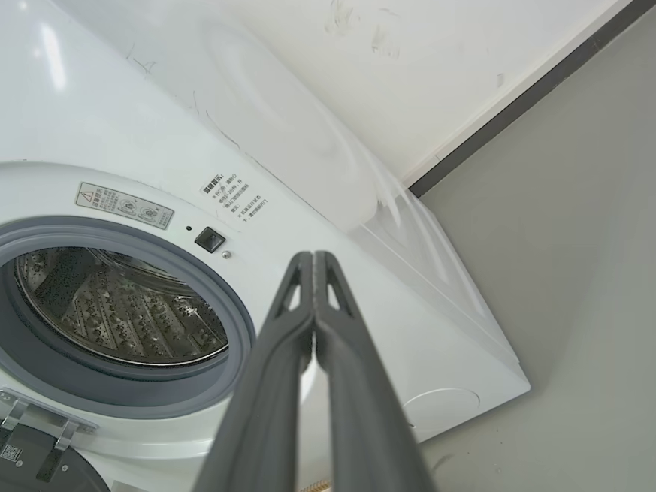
[request] Which of the two, point <85, 180> or point <408, 61>, is further from the camera?
[A] point <408, 61>
[B] point <85, 180>
[reply] A
[request] Which of the two, point <94, 202> or point <127, 297>, is further from the camera?
[A] point <94, 202>
[B] point <127, 297>
[reply] B
[request] Which of the two, point <569, 302> or point <294, 53>, is further from the camera?
[A] point <569, 302>
[B] point <294, 53>
[reply] B
